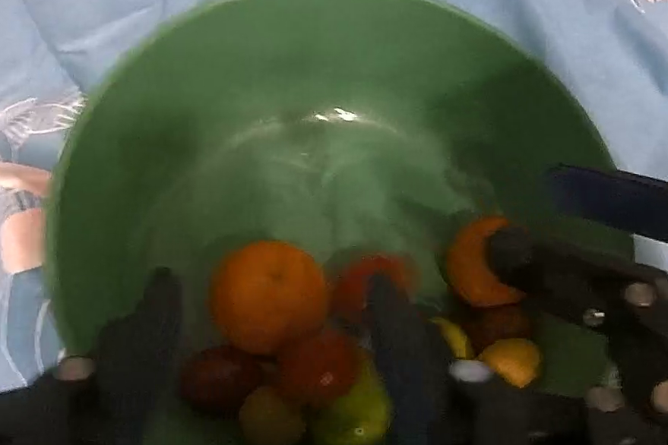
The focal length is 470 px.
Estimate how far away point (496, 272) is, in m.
0.115
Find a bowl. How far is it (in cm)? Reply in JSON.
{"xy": [201, 93], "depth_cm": 19.9}
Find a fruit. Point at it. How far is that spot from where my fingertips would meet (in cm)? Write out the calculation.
Where the fingertips would meet: pixel (278, 285), depth ≈ 13.1 cm
Fruit: pixel (270, 306), depth ≈ 15.9 cm
Forward = object depth - fingertip depth = 15.9 - 13.1 = 2.8 cm
Right of the fingertips ≈ -0.3 cm
Down from the fingertips ≈ 1.6 cm
Distance = sqrt(forward^2 + right^2 + down^2) = sqrt(2.8^2 + (-0.3)^2 + 1.6^2) = 3.2 cm
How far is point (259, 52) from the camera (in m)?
0.204
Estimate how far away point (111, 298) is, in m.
0.153
